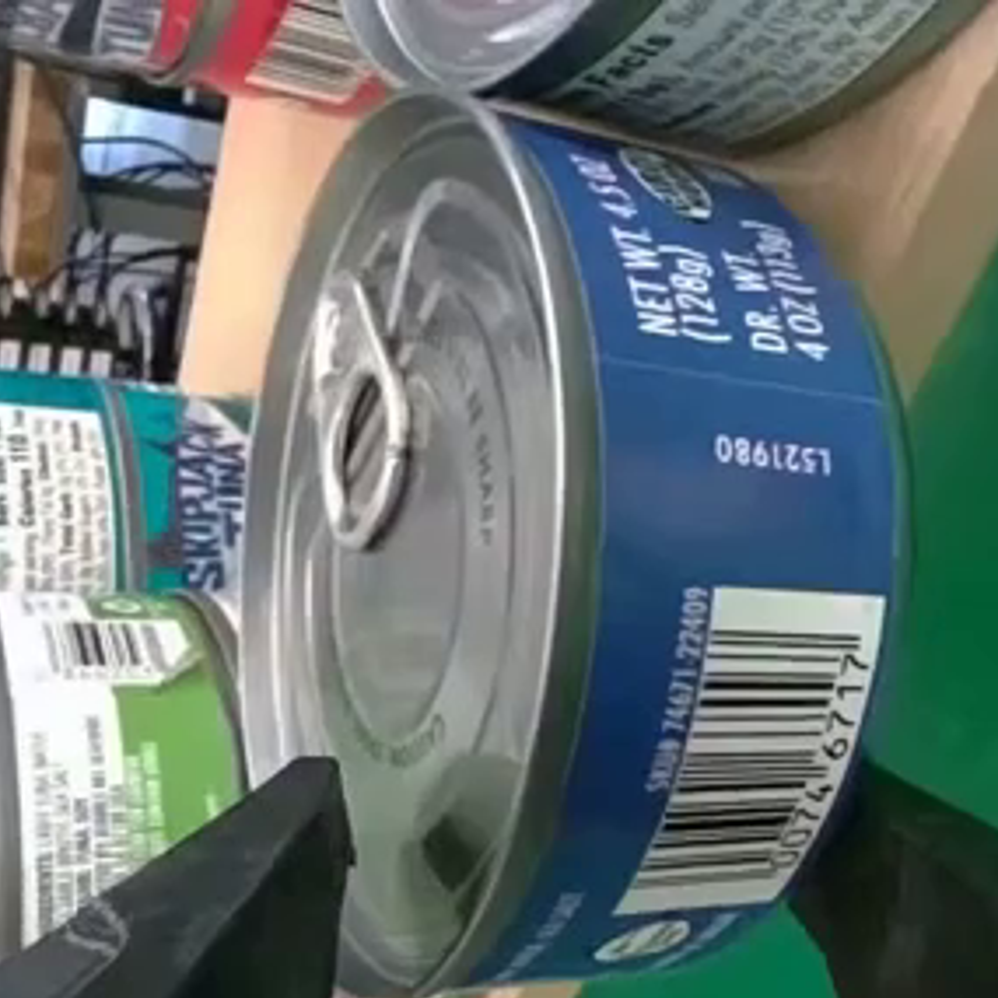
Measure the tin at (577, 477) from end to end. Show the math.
Physical span: about 7.0 cm
Endpoints: (544, 977), (601, 138)
Span in the image = sqrt((601 - 544)^2 + (977 - 138)^2) = 841 px
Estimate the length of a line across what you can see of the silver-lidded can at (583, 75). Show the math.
Physical span: about 4.8 cm
Endpoints: (386, 75), (898, 75)
Span in the image = 898 - 386 = 512 px
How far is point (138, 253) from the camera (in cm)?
160.8
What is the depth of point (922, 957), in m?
0.08
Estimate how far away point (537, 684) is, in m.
0.08
